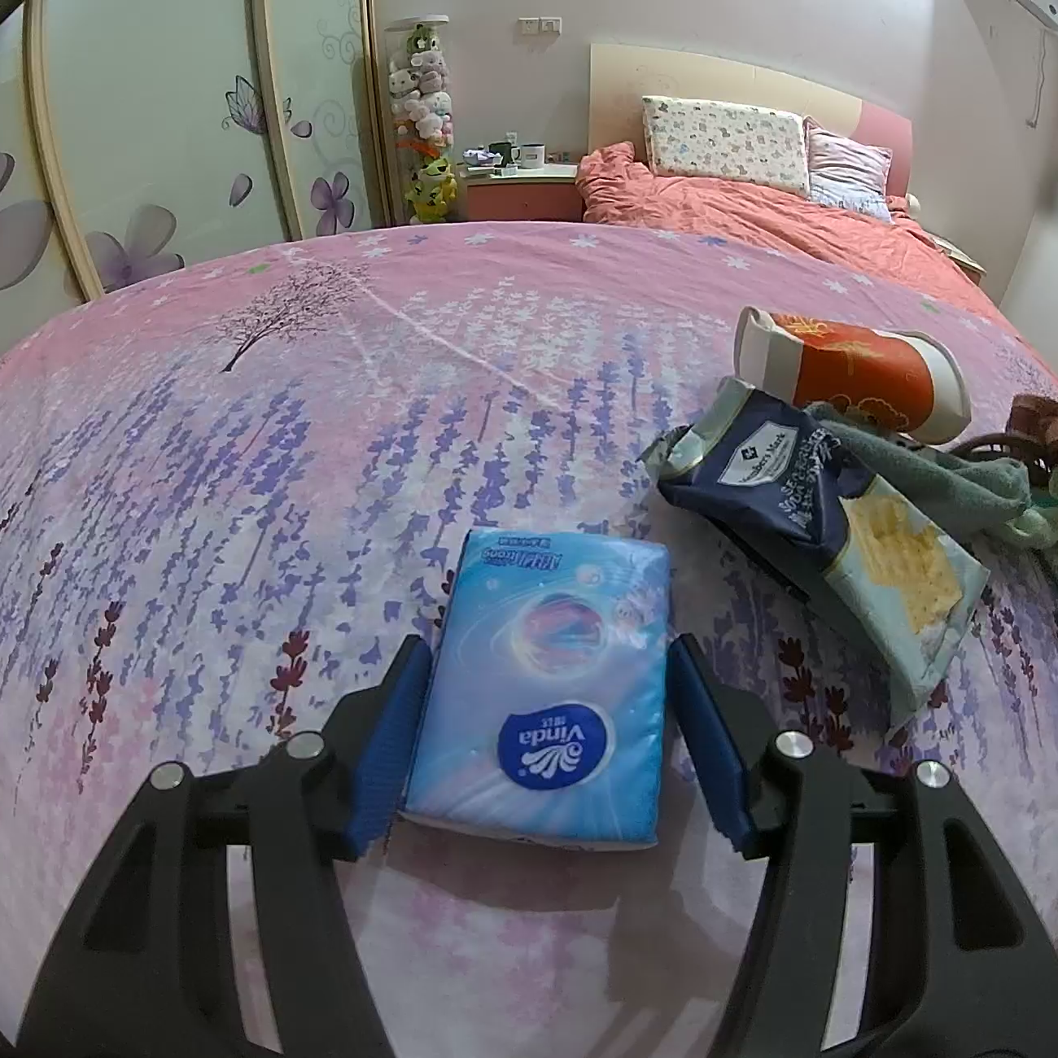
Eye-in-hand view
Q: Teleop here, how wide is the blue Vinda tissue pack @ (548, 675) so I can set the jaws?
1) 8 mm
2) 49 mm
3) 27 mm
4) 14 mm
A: 2
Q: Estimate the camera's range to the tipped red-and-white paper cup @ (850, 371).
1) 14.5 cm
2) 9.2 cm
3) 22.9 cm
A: 1
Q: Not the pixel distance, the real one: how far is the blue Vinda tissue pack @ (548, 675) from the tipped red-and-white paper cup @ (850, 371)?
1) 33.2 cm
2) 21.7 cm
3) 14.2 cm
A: 3
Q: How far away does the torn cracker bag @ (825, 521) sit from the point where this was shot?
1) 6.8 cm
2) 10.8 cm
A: 2
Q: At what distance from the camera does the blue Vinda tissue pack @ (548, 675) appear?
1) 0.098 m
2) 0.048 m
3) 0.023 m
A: 1
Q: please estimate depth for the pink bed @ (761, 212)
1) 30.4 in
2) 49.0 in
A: 2
